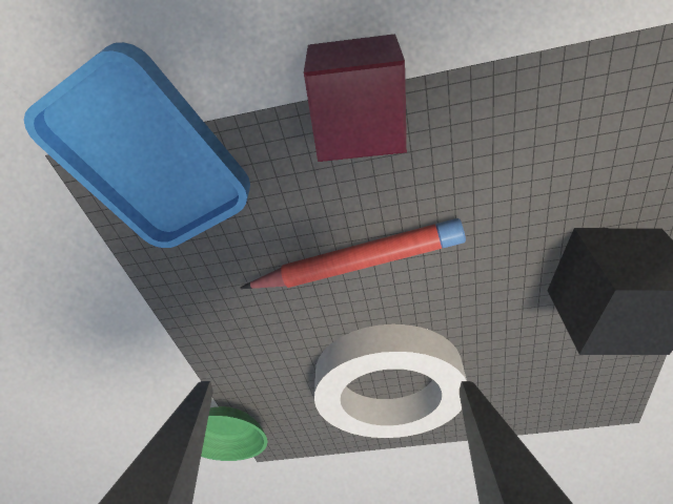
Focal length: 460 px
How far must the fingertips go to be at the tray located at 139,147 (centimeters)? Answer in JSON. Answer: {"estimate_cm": 16.6}
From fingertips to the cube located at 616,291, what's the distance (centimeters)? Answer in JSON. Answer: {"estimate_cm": 16.9}
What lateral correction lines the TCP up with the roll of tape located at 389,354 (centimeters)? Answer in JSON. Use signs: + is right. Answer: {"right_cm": 3.6}
